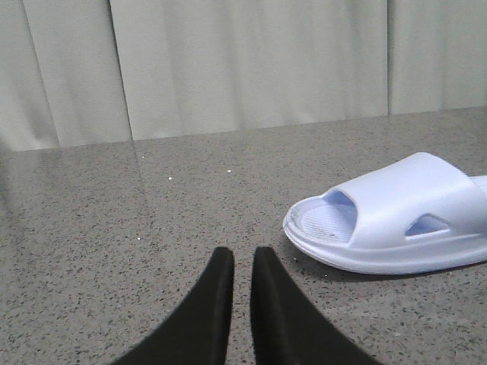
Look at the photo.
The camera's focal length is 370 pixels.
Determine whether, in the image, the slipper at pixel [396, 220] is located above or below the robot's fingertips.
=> above
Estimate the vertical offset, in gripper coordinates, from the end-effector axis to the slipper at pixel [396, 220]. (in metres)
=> 0.048 m down
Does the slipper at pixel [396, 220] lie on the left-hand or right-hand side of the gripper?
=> right
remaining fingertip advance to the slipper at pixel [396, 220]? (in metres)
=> 0.121 m
